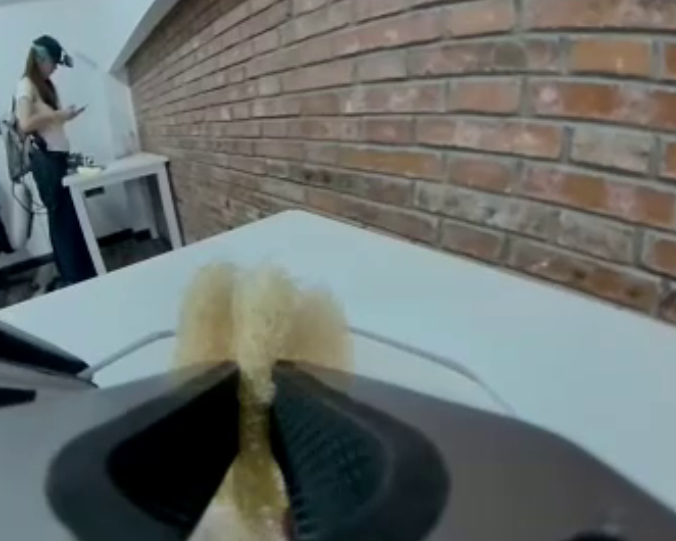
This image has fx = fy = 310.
Input: Which is nearer in depth, pixel [37, 266] or pixel [219, 194]?
Output: pixel [219, 194]
Input: camera distance: pixel [5, 58] less than the yellow sponge at pixel [258, 313]? Reply YES or NO.
Output: NO
Input: Checking: how far is pixel [395, 392] from my camera right now? (Unit: millimeters) Leave out the unit.
Output: 94
Input: Checking: how far is pixel [529, 294] from my camera right now? (Unit: millimeters) Leave out the unit.
Output: 368
